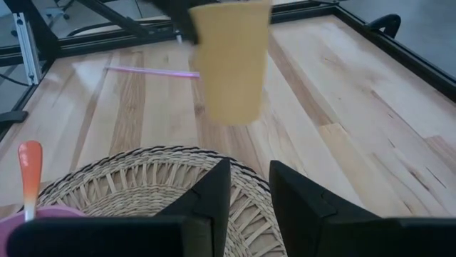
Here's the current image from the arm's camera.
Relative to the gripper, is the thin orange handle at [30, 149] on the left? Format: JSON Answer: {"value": true}
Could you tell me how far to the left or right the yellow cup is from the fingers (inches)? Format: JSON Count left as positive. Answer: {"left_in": 0.4}
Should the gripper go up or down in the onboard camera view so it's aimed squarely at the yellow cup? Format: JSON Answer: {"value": "up"}
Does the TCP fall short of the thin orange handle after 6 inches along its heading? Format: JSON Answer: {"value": false}
